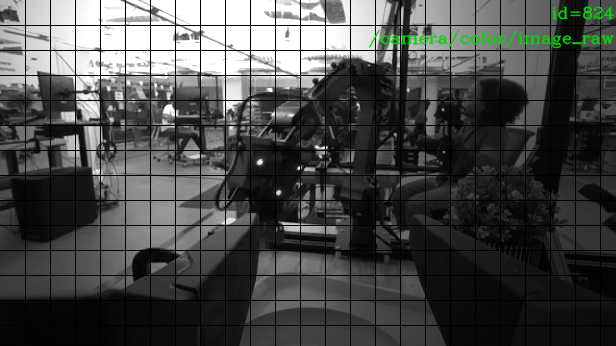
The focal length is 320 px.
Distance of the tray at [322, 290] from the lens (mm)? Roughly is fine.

about 603 mm

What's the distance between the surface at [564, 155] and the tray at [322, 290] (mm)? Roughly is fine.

about 546 mm

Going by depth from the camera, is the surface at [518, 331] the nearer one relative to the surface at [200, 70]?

yes

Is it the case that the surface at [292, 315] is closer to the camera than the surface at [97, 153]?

yes

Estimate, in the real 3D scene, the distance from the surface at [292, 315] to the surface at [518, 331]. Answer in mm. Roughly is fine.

about 387 mm

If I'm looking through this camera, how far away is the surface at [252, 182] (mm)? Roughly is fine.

about 544 mm

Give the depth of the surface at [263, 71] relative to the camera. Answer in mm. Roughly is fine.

about 5424 mm

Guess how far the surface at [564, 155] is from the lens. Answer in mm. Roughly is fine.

about 627 mm

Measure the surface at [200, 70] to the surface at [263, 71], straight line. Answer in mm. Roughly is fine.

about 1054 mm

